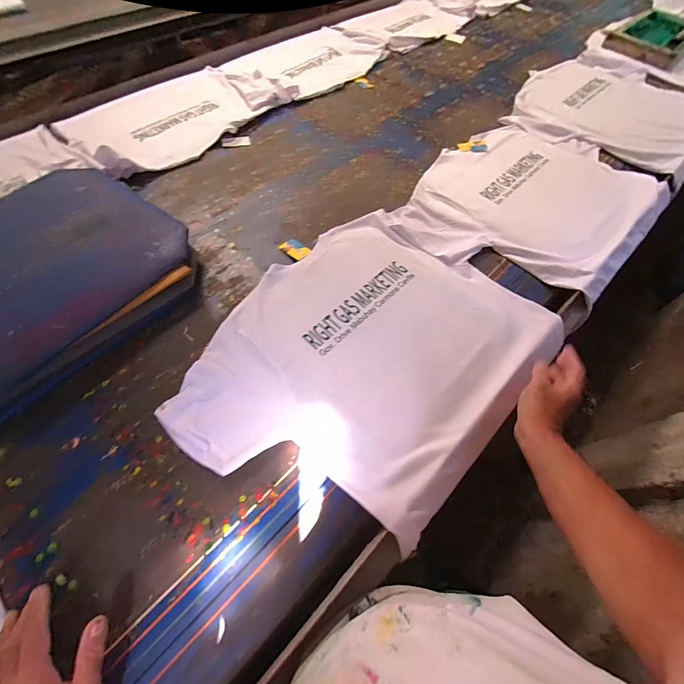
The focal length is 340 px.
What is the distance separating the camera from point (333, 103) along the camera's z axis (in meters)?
1.01

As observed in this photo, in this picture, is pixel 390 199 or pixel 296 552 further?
pixel 390 199

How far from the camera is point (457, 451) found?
19.97 inches

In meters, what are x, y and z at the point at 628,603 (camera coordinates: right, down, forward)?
(0.291, 0.264, 0.346)

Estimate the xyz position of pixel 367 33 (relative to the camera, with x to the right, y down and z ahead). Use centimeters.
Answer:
(8.6, -106.4, 117.7)

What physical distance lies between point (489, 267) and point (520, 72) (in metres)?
0.89

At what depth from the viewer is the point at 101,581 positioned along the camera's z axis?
0.43m

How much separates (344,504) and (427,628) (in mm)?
186

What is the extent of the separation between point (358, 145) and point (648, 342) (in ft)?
5.10

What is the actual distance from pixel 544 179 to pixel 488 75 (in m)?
0.57

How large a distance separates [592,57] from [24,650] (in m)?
1.92

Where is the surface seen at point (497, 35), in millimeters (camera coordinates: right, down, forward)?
(584, -1150, 1281)

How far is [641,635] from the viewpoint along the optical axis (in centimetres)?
33.2

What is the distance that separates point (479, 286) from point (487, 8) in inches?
58.69

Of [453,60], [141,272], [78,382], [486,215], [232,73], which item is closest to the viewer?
[78,382]

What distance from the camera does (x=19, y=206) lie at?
0.66 meters

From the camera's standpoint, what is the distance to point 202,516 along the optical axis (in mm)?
473

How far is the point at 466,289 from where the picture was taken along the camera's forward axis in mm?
666

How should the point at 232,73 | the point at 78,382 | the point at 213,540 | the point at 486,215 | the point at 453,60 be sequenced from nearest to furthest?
the point at 213,540, the point at 78,382, the point at 486,215, the point at 232,73, the point at 453,60

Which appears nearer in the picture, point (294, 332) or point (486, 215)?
point (294, 332)

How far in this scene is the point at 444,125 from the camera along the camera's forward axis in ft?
3.20

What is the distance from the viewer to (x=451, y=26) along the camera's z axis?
132.0 centimetres

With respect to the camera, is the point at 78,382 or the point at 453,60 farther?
the point at 453,60
